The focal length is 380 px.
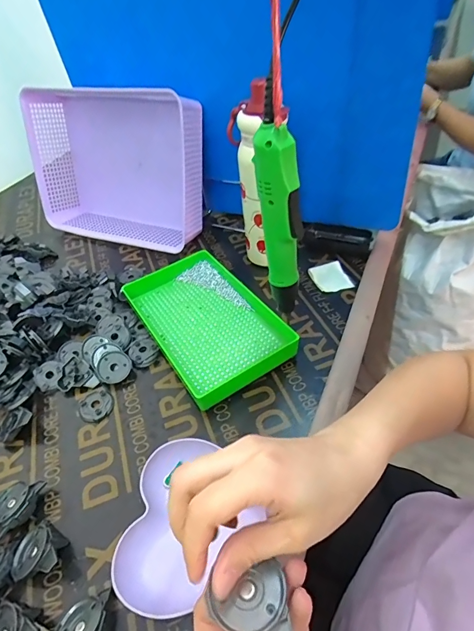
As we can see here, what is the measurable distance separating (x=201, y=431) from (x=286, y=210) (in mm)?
259

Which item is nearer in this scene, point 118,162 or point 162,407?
point 162,407

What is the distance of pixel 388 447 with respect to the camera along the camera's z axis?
0.859 feet

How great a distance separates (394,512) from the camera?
1.547 feet

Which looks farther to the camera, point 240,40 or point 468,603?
point 240,40

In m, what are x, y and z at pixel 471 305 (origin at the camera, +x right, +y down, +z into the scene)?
(0.528, -0.024, 0.855)

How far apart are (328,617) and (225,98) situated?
2.259 feet

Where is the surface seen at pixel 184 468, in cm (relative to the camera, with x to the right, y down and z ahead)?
(-3.2, 9.2, 23.0)

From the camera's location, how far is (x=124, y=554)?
13.00 inches

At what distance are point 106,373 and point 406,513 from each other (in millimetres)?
408

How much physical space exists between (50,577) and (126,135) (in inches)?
25.72

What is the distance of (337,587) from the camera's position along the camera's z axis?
18.47 inches

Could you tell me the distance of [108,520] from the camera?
14.89 inches

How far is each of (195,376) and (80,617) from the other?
9.81 inches

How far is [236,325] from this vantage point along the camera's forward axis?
52.6 centimetres

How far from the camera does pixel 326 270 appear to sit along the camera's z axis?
59.7cm

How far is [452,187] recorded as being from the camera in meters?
0.922

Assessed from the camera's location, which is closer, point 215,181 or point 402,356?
point 215,181

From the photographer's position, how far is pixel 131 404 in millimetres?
468

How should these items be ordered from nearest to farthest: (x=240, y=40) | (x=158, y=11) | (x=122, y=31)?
(x=240, y=40)
(x=158, y=11)
(x=122, y=31)

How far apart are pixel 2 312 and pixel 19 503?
278mm

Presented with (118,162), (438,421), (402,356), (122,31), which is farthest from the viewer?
(402,356)

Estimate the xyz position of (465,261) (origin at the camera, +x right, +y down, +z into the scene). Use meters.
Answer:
(0.488, -0.115, 0.811)
